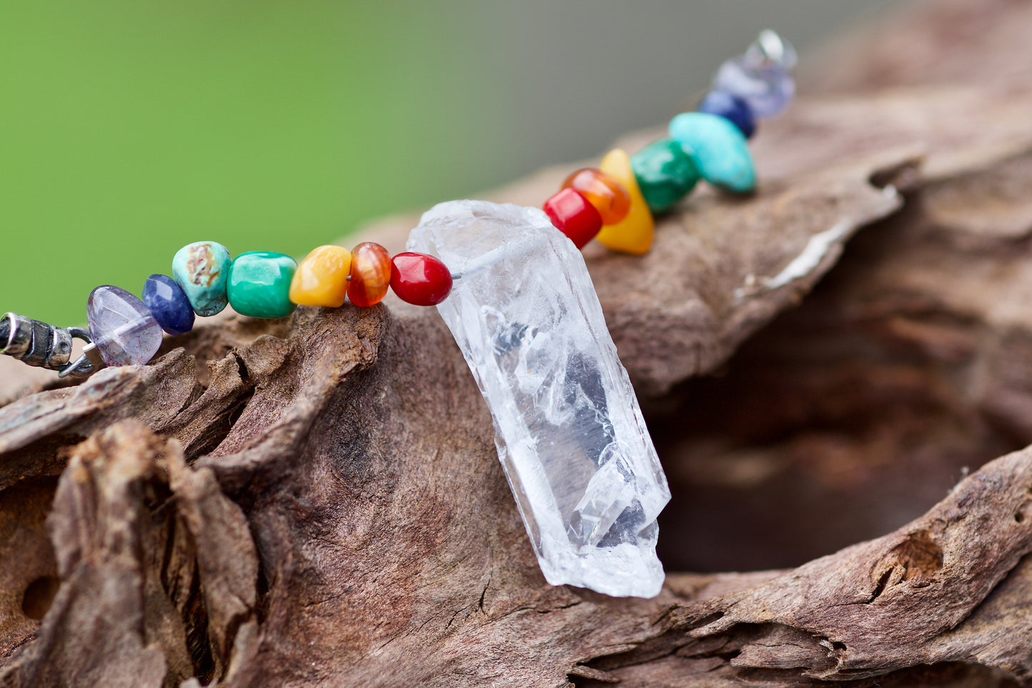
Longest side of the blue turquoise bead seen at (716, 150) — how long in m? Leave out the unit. 0.010
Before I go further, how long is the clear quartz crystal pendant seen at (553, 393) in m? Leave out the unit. 0.033
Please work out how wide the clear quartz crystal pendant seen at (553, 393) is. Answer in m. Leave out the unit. 0.011
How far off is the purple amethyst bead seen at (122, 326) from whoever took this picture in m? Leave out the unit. 0.088
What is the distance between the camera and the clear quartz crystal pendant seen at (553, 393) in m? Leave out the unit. 0.088
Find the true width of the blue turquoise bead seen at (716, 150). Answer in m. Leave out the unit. 0.005
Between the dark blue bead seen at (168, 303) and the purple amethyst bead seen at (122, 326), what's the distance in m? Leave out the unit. 0.004
